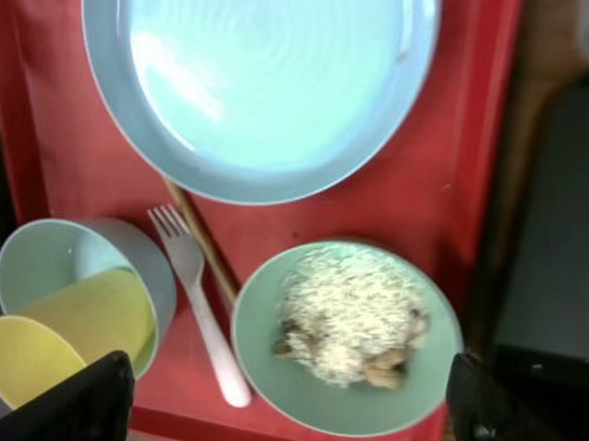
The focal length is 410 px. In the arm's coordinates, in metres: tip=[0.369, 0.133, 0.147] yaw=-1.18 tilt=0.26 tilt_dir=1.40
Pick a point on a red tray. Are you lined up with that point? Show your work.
Red tray: at (408, 204)
Going straight down, the gripper lands at: (347, 210)
Error right in the image ≈ 0.034 m
Error up in the image ≈ 0.006 m
Image right, in the arm's axes = (cos(yaw), sin(yaw)) = (cos(-1.18), sin(-1.18)) = (0.381, -0.925)
Image up, in the arm's axes = (-sin(yaw), cos(yaw)) = (0.925, 0.381)
Move = error right × image right + error up × image up = 0.034 × (0.381, -0.925) + 0.006 × (0.925, 0.381) = (0.019, -0.029) m
Goal = tip + move = (0.369, 0.133) + (0.019, -0.029) = (0.388, 0.104) m
Length of the move = √(0.019² + (-0.029)²) = 0.035 m
Lined up (within 0.02 m)? 0.035 ≥ 0.02, so no
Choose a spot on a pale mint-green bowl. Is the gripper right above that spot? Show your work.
Pale mint-green bowl: at (358, 411)
Going straight down, the gripper lands at: (347, 210)
Error right in the image ≈ 0.014 m
Error up in the image ≈ -0.117 m
Image right, in the arm's axes = (cos(yaw), sin(yaw)) = (cos(-1.18), sin(-1.18)) = (0.381, -0.925)
Image up, in the arm's axes = (-sin(yaw), cos(yaw)) = (0.925, 0.381)
Move = error right × image right + error up × image up = 0.014 × (0.381, -0.925) + (-0.117) × (0.925, 0.381) = (-0.103, -0.058) m
Goal = tip + move = (0.369, 0.133) + (-0.103, -0.058) = (0.266, 0.075) m
Length of the move = √((-0.103)² + (-0.058)²) = 0.118 m
Lined up (within 0.02 m)? 0.118 ≥ 0.02, so no
